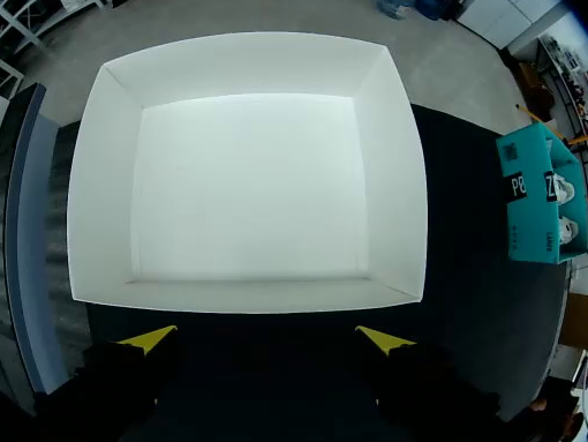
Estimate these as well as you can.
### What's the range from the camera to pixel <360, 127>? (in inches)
approx. 14.4 inches

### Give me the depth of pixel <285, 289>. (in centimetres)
approx. 29.0 centimetres

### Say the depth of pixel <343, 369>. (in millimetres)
approx. 341 millimetres

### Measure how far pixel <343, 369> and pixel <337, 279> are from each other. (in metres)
approx. 0.157 metres

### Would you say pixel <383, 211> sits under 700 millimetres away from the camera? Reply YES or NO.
YES

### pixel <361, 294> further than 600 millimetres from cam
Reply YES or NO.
NO

